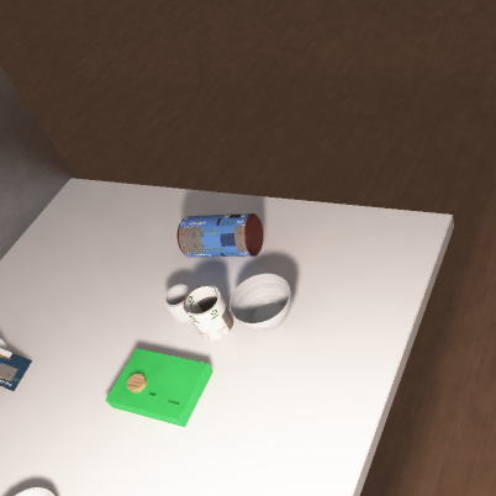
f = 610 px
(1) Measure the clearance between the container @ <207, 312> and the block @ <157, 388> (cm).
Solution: 4.7 centimetres.
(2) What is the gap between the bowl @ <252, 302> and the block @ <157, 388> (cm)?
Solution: 6.8 centimetres.
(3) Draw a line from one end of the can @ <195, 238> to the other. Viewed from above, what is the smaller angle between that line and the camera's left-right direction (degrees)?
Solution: 16 deg.
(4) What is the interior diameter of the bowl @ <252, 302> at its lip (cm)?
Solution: 8.5 centimetres.
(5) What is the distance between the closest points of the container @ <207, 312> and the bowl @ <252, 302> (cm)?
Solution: 1.0 centimetres.
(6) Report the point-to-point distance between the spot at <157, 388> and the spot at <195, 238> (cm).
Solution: 24.4 centimetres.
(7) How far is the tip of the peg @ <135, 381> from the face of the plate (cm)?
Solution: 0.7 centimetres.
